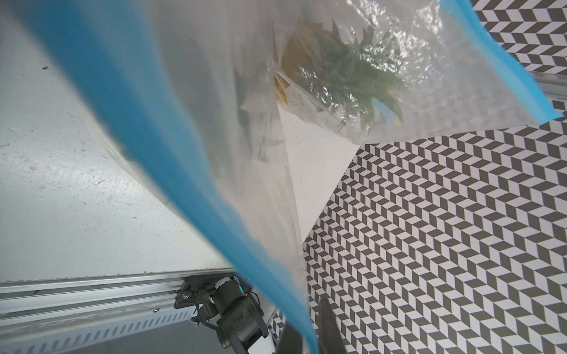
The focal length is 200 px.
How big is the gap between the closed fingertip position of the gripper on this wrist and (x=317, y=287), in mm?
667

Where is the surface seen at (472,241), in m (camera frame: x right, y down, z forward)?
(0.428, 0.125, 0.475)

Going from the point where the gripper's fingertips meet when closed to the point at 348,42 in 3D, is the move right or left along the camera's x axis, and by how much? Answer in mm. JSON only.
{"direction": "right", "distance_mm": 42}

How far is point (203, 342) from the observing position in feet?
1.52

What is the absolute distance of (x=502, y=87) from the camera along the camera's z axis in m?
0.14

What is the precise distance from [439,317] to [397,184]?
33.0 cm

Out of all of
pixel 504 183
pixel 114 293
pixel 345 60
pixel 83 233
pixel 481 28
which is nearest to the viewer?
pixel 481 28

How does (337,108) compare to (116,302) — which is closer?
(337,108)

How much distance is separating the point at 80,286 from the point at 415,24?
0.48 metres

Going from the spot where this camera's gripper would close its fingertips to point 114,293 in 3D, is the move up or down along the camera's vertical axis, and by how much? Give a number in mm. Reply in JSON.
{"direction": "down", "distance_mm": 116}

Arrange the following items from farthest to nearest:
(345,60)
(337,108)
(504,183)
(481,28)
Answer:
(504,183)
(337,108)
(345,60)
(481,28)

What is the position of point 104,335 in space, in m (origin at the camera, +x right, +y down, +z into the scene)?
(-0.325, 0.239, 0.337)

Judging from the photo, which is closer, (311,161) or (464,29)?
(464,29)

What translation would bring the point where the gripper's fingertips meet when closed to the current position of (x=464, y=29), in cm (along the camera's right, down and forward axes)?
(9.9, -13.6, 2.0)

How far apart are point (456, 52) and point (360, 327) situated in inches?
26.22

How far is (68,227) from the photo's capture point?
0.25 meters

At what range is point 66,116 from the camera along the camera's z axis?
204 millimetres

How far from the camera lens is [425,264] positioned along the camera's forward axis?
0.52 meters

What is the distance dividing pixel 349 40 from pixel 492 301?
1.948 feet

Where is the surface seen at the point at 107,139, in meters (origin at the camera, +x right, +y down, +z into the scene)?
(-0.215, -0.050, 0.226)

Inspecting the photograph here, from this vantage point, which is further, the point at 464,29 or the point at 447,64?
the point at 447,64

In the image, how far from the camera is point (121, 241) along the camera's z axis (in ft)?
0.96

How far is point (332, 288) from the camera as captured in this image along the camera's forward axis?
2.173ft

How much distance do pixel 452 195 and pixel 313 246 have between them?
0.44 m

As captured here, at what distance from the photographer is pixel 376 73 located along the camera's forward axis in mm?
162

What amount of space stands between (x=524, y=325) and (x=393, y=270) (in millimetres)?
253

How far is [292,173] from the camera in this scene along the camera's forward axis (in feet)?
1.56
